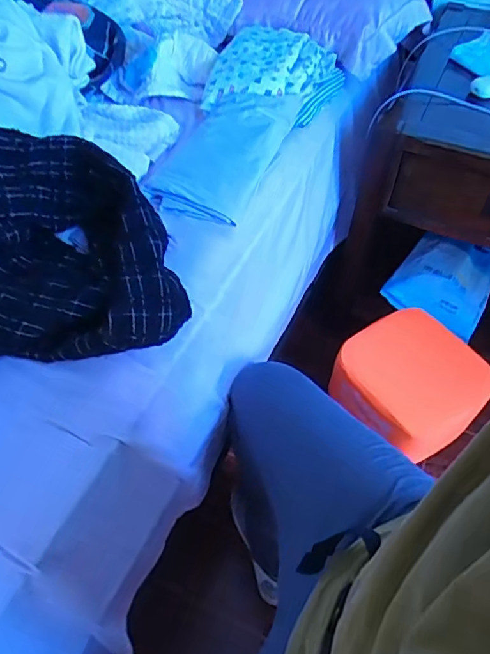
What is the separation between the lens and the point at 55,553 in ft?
1.64

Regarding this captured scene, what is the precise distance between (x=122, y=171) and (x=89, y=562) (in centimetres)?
47.6

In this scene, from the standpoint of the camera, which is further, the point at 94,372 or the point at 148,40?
the point at 148,40

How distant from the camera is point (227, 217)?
0.74 meters

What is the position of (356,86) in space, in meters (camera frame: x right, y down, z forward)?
(0.232, -0.499, 1.018)

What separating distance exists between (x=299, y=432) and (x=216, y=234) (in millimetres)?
315

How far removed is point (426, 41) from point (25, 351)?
41.05 inches

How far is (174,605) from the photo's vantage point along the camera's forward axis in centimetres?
89.0

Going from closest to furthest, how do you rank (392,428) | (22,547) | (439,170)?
(22,547), (439,170), (392,428)

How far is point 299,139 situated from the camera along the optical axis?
0.89 metres

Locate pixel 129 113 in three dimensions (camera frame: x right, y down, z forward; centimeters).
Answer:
(-20.4, -37.6, 86.1)

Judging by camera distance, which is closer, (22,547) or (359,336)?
(22,547)

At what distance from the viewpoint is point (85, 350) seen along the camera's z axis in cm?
55.8

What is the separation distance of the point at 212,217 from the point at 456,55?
0.68 m

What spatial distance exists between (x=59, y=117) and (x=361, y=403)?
2.485 feet

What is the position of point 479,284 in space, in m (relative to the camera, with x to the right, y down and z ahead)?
(0.583, -0.107, 1.221)

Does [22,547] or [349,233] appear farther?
[349,233]

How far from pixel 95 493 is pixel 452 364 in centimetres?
79.6

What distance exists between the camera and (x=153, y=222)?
0.61m

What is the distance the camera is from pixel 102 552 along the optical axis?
572 millimetres

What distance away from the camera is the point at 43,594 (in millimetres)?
491

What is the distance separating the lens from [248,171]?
79.3 centimetres

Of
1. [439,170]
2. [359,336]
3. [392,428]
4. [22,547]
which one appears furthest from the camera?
[359,336]
